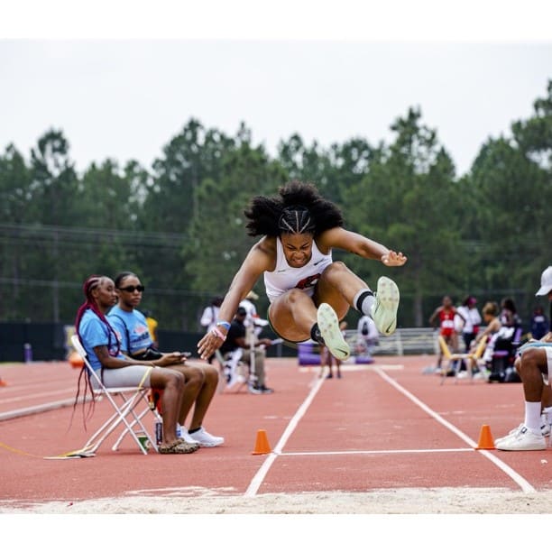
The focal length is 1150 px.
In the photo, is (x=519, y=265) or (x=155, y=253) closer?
(x=519, y=265)

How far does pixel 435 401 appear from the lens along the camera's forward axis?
1551 cm

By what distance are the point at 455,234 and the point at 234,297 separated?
151 ft

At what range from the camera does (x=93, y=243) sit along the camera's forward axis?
63469mm

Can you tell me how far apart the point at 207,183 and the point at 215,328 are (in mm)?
48975

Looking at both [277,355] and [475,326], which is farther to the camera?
[277,355]

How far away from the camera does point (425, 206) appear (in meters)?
51.7

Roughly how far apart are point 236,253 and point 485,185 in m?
12.0

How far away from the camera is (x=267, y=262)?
24.7 feet

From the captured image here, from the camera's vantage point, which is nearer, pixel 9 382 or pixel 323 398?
pixel 323 398

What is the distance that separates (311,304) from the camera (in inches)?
292

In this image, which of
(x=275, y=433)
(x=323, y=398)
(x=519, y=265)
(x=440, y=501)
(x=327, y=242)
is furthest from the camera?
(x=519, y=265)

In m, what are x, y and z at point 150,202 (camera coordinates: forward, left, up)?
(66.00, 7.22, 4.22)

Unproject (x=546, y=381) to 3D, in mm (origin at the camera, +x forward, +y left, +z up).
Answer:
(8984, -2111, -821)

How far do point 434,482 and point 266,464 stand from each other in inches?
63.7

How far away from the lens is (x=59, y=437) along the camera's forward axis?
37.6 feet

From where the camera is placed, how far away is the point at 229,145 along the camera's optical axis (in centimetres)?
6481

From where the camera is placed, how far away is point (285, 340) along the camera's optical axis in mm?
7996

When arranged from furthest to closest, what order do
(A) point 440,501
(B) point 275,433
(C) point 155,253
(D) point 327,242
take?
(C) point 155,253, (B) point 275,433, (D) point 327,242, (A) point 440,501

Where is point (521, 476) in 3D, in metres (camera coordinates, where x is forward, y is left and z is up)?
(7.24, -1.55, -1.26)

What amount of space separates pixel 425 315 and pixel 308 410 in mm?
42418

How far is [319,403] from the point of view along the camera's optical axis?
16.0m

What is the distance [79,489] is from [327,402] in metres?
9.03
